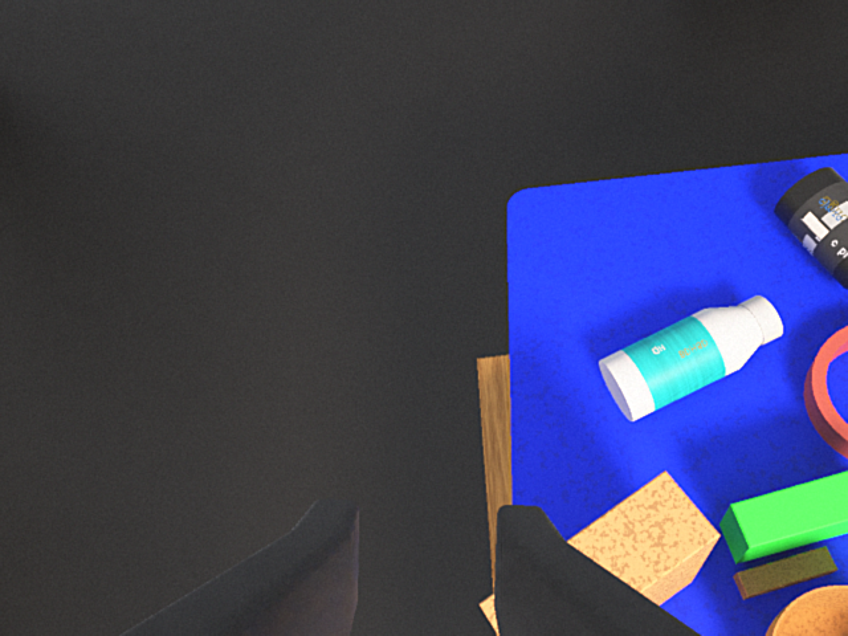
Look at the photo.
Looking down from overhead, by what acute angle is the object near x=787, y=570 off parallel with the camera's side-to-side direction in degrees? 15
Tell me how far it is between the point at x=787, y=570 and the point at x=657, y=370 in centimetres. 13.4
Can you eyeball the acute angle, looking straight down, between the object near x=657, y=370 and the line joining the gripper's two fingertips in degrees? 25
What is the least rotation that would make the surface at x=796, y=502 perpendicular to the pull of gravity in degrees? 0
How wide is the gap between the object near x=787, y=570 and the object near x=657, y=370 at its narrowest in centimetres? 10.6
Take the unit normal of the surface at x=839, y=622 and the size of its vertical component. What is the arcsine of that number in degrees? 90
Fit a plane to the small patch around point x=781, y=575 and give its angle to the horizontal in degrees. 0
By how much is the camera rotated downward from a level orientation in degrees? 60
